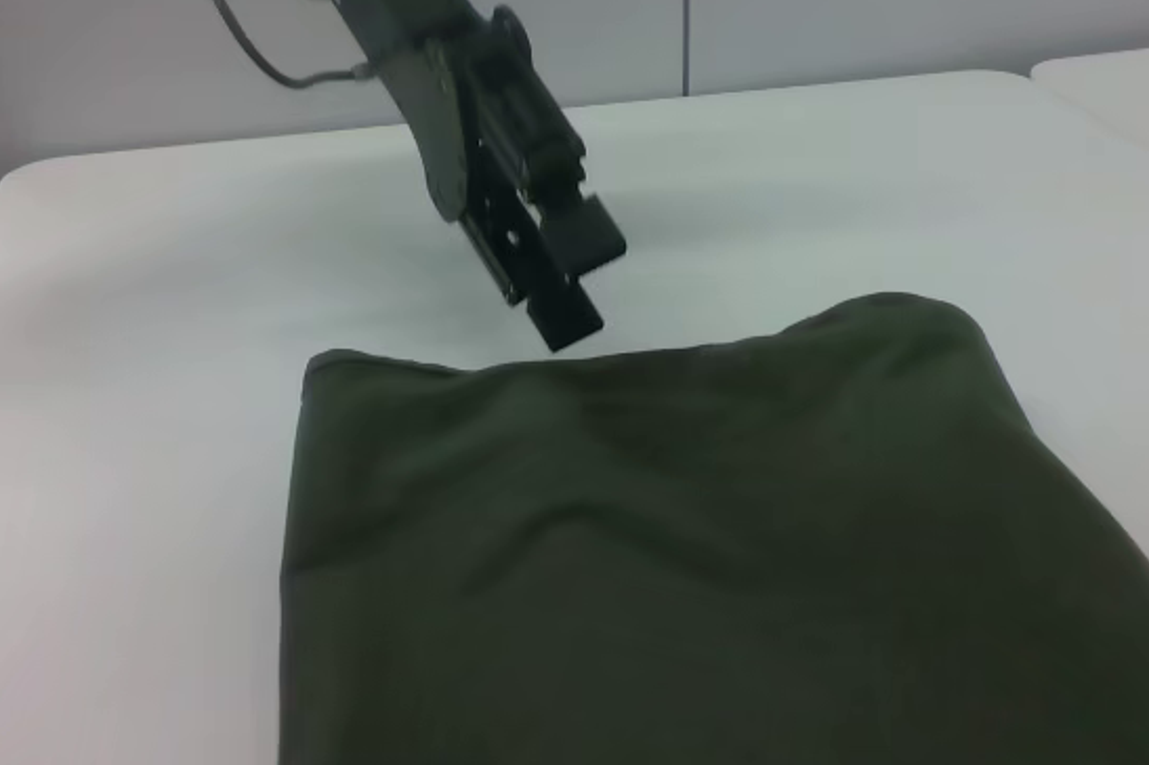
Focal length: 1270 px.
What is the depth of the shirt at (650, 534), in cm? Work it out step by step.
Real span: about 25.6 cm
Endpoints: (286, 534), (1126, 534)
Span in the image = 1126 - 286 = 840 px
Depth = focal length * real span / span in the image = 1270 * 25.6 / 840 = 38.7 cm
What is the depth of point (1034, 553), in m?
0.381
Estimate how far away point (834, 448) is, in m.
0.427
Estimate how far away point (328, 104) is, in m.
0.745
